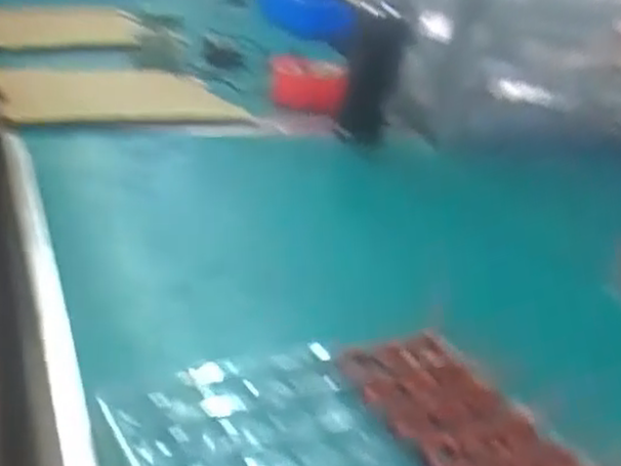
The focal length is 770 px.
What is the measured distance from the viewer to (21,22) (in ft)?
4.425

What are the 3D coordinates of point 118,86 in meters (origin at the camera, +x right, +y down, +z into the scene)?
(-0.286, -0.218, 1.134)

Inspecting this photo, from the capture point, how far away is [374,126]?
1187 mm

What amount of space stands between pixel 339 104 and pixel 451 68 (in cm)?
20.5

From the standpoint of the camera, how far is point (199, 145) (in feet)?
3.349

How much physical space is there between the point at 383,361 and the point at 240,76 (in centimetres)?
82.0

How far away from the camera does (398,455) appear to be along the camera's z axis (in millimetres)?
496

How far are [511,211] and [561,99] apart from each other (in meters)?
0.280

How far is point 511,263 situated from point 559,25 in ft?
1.228

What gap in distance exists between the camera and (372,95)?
4.058 feet

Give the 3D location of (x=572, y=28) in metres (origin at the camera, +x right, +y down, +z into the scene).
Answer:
(0.382, -0.300, 1.157)

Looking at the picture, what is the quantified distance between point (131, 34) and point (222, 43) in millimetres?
214

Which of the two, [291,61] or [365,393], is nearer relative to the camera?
[365,393]

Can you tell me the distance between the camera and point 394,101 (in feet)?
4.035

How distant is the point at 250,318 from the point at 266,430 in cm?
60.0

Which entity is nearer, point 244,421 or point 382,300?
point 244,421

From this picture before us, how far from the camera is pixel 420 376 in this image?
55.9cm

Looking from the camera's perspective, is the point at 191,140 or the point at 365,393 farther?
the point at 191,140

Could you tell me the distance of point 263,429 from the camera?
1.608 ft

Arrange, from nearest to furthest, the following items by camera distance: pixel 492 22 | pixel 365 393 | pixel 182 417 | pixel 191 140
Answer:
pixel 182 417
pixel 365 393
pixel 191 140
pixel 492 22

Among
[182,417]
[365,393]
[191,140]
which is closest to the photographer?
[182,417]

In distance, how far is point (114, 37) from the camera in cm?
130.9

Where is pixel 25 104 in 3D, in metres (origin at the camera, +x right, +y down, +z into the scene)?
(-0.427, -0.192, 1.131)
